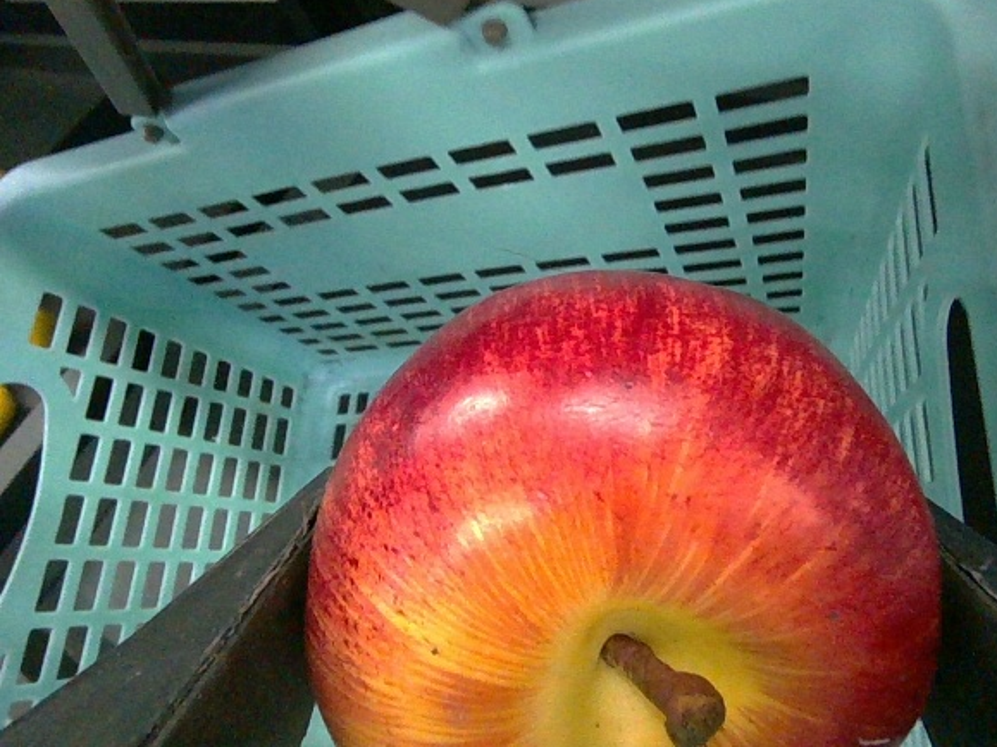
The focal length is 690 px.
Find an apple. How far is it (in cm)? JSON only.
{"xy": [622, 518], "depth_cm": 6.1}
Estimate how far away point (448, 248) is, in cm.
28.4
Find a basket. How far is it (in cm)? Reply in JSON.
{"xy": [817, 126], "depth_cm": 20.5}
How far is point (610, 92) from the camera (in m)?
0.201
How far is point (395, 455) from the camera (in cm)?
6.6
